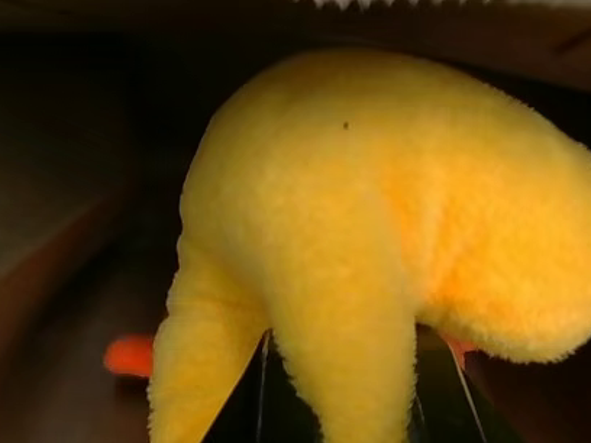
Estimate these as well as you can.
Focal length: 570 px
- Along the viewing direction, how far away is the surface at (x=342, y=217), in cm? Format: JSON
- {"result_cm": 6.7}
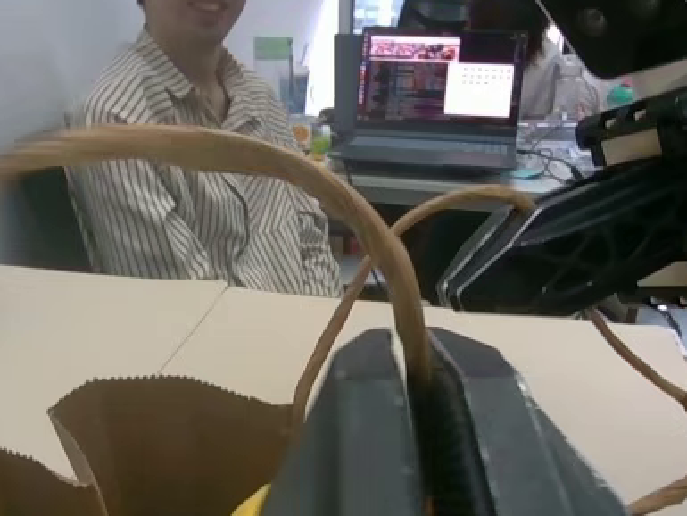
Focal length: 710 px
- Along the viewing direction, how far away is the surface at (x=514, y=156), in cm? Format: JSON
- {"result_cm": 123.6}
